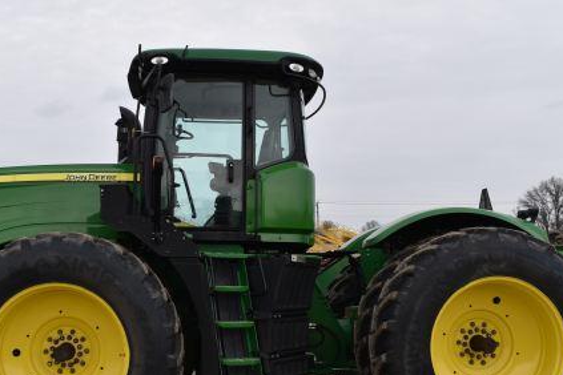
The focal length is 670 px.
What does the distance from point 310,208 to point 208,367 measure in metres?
1.49

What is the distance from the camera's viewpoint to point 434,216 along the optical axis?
16.2 ft

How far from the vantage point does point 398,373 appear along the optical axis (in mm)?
4244

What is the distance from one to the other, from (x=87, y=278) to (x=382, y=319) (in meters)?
1.90

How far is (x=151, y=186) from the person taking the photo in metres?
4.48

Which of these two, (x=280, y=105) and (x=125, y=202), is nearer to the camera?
(x=125, y=202)

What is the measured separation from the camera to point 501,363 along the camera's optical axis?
15.2ft

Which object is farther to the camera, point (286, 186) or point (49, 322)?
point (286, 186)

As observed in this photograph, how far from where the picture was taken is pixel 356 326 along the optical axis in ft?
15.8

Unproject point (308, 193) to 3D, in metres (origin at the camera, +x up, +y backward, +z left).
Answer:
(-0.05, -5.08, -0.20)

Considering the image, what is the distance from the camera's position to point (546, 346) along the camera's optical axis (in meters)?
4.61

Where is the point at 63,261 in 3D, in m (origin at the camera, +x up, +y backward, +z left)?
(-0.45, -4.00, 1.34)

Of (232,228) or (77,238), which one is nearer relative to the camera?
(77,238)

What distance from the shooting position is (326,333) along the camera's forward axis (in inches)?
202

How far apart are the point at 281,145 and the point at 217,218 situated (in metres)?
0.76

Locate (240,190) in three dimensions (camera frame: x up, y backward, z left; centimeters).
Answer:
(-2, -494, 31)

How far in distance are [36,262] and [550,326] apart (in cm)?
337

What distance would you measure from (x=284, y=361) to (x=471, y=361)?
49.6 inches

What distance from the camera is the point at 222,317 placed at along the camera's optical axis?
4.41 metres

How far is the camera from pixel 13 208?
451 cm

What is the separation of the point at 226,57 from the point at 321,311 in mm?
2058
